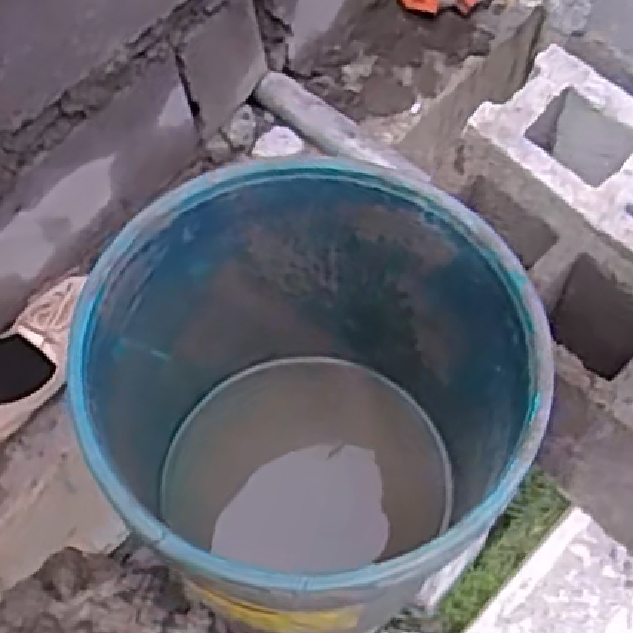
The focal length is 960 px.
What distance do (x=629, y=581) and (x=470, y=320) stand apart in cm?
34.6

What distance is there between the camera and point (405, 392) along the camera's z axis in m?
0.89

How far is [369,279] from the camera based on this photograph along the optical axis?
804 mm

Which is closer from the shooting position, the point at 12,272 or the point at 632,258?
the point at 632,258

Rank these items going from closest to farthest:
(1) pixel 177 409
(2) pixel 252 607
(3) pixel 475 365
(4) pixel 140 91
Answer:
(2) pixel 252 607, (3) pixel 475 365, (1) pixel 177 409, (4) pixel 140 91

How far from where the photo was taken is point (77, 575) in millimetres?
839

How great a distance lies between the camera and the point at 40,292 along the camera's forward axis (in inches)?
43.73

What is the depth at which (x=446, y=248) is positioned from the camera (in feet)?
2.35

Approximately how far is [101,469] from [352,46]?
0.90m

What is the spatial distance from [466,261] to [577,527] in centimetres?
37.4

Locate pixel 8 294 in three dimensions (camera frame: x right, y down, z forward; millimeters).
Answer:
(-343, -24, 1076)

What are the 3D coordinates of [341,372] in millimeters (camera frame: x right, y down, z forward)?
(25, 56, 946)

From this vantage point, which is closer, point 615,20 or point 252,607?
point 252,607

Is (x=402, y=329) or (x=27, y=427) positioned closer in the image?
(x=402, y=329)

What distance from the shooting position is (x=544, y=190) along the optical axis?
0.86 m

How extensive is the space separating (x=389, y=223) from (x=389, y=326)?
14.1 cm

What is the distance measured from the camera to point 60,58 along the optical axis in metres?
0.94

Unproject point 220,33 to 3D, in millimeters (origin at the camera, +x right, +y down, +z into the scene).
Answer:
(-109, -320, 1118)

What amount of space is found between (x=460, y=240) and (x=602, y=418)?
0.20 m

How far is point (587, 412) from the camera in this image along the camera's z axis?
78.6cm

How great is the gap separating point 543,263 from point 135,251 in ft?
1.19

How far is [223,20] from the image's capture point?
3.636 feet

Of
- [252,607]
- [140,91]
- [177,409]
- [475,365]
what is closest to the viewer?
[252,607]
